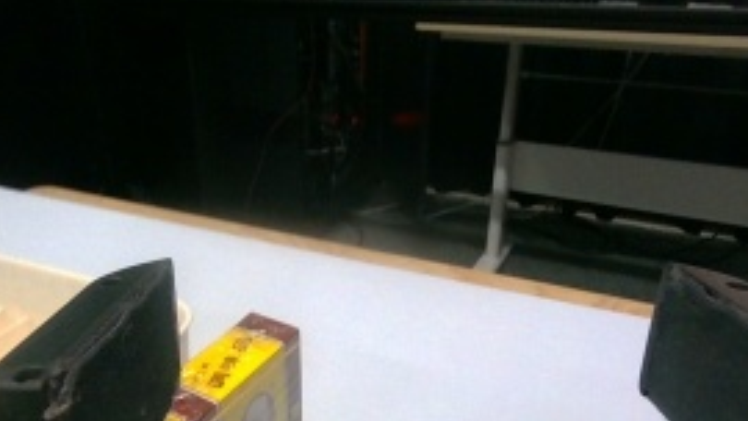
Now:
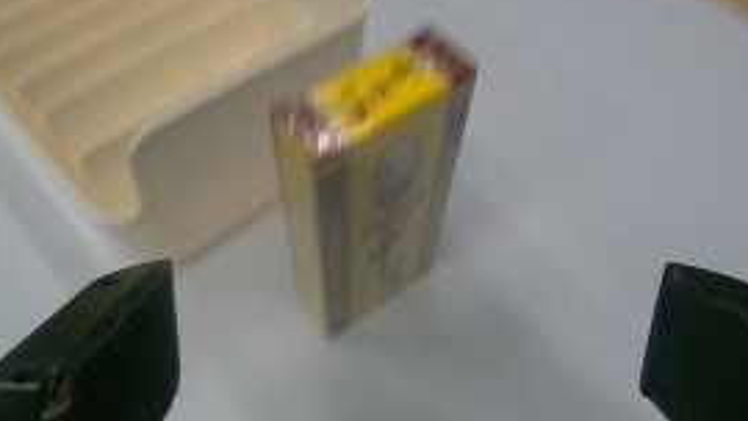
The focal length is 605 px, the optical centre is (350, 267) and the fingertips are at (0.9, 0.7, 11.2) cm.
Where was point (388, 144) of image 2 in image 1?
[247, 399]
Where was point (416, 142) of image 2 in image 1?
[268, 397]
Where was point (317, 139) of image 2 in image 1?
[188, 407]
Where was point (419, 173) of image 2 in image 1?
out of view
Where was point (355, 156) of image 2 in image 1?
[224, 413]
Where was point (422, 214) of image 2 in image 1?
out of view
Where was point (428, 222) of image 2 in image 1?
out of view
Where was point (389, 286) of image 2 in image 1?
out of view
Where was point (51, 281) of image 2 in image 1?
out of view
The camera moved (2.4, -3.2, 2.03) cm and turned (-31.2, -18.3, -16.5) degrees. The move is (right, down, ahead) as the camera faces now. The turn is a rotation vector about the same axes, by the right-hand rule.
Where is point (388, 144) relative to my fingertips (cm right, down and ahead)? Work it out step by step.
Same point in image 1: (247, 399)
Lens distortion: small
Without the rotation = (247, 399) rotated by (31.2, 18.3, 16.5) degrees = (460, 55)
Parallax in y = 55 - 144 = -89 px
Pixels from centre = 55 - 267 = -212 px
Depth = (focal length · move down - pixels from centre · move ahead) / parallax = (605 · (-3.2) - (-212) · 2.03) / (-89) = (-1936 - (-430.36)) / (-89) = -1505.64 / (-89) = 16.9 cm
Right of the camera = (x - centre x) · depth / focal length = (388 - 350) · 16.9 / 605 = 1.1 cm
Down from the camera = (y - centre y) · depth / focal length = (144 - 267) · 16.9 / 605 = -3.4 cm
From the fingertips = (right, down, depth) - fingertips = (1.1, -3.4, 16.9) - (0.9, 0.7, 11.2) = (0.2, -4.1, 5.7) cm
Between the fingers? no
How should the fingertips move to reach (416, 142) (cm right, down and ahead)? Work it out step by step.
Same point in image 1: (268, 397)
Lens distortion: small
Without the rotation = (268, 397) rotated by (31.2, 18.3, 16.5) degrees = (481, 59)
Parallax in y = 59 - 142 = -83 px
Pixels from centre = 59 - 267 = -208 px
Depth = (focal length · move down - pixels from centre · move ahead) / parallax = (605 · (-3.2) - (-208) · 2.03) / (-83) = (-1936 - (-422.24)) / (-83) = -1513.76 / (-83) = 18.2 cm
Right of the camera = (x - centre x) · depth / focal length = (416 - 350) · 18.2 / 605 = 2.0 cm
Down from the camera = (y - centre y) · depth / focal length = (142 - 267) · 18.2 / 605 = -3.8 cm
From the fingertips = (right, down, depth) - fingertips = (2.0, -3.8, 18.2) - (0.9, 0.7, 11.2) = (1.1, -4.5, 7.0) cm
Between the fingers? no
